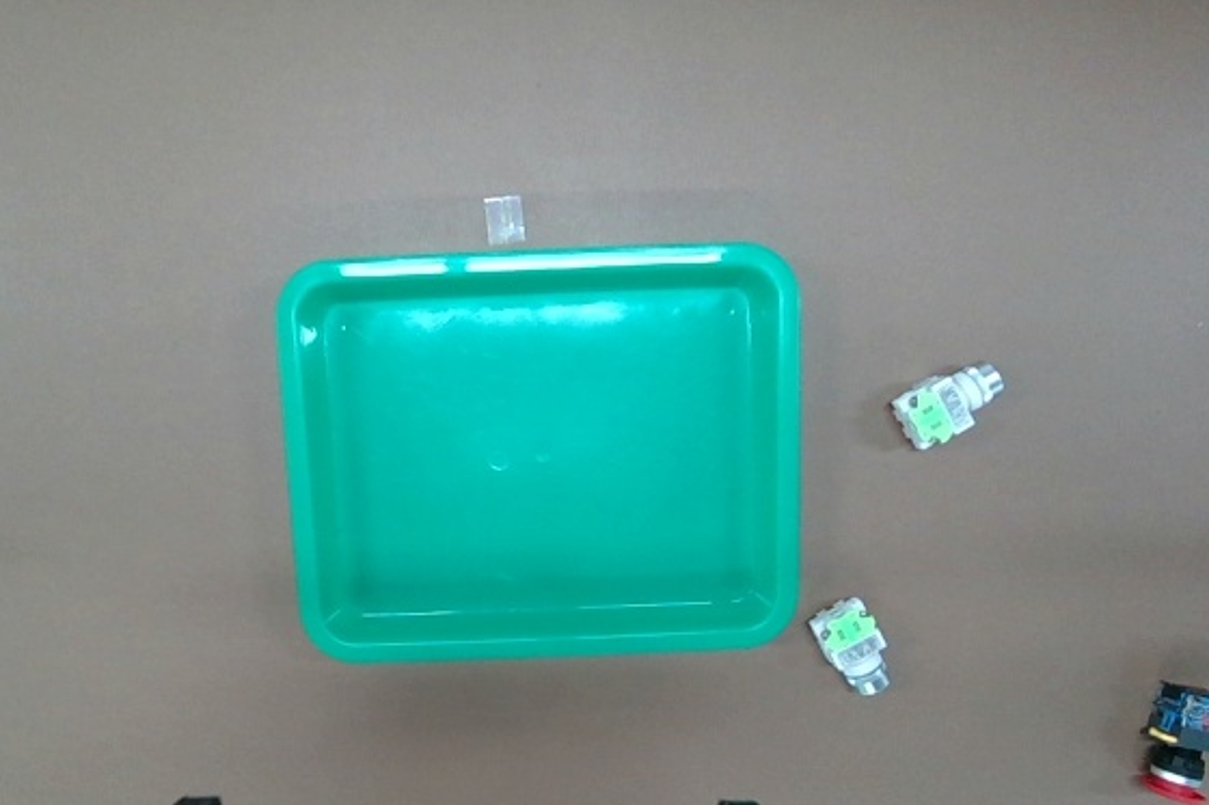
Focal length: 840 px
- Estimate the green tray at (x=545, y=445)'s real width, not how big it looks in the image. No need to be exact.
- 33 cm
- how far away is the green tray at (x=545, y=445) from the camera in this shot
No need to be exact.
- 57 cm
